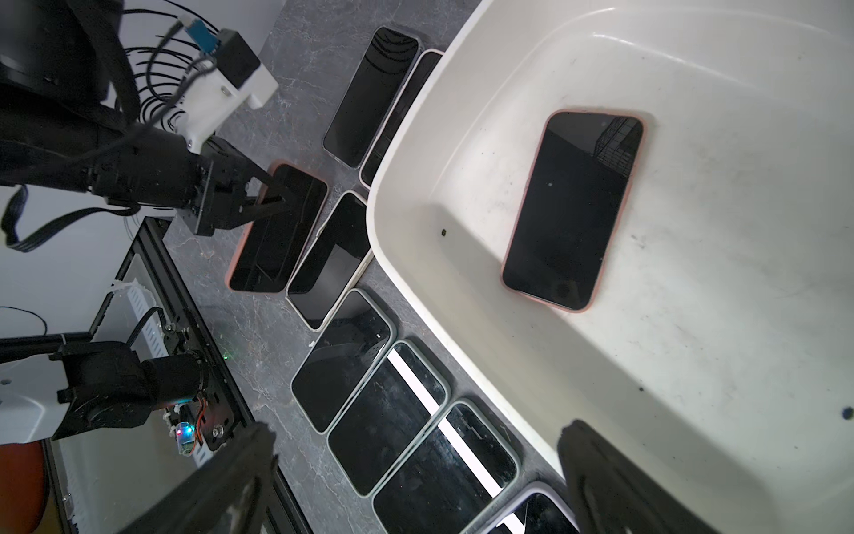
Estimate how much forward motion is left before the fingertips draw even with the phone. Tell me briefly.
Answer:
6.9 inches or so.
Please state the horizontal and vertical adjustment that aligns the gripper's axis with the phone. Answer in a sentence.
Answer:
Shift 4.9 inches to the right and 0.7 inches up.
